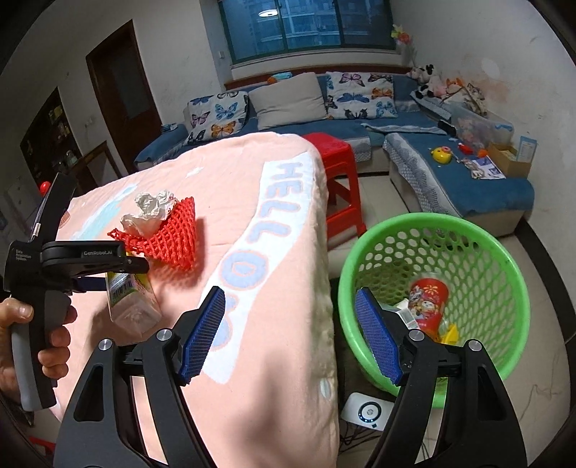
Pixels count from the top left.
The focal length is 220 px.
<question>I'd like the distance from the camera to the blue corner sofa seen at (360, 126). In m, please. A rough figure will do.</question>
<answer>1.4 metres.</answer>
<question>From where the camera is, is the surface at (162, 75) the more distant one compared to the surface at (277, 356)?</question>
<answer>Yep.</answer>
